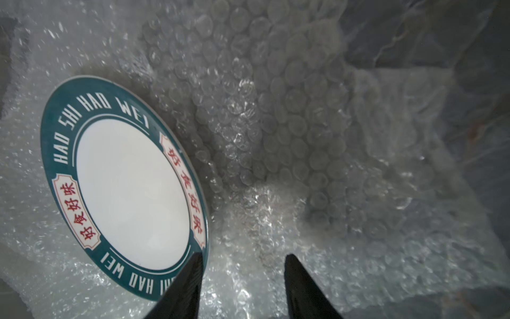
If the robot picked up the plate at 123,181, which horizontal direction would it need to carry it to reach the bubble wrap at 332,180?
right
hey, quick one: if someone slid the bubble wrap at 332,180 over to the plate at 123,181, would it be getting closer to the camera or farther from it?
farther
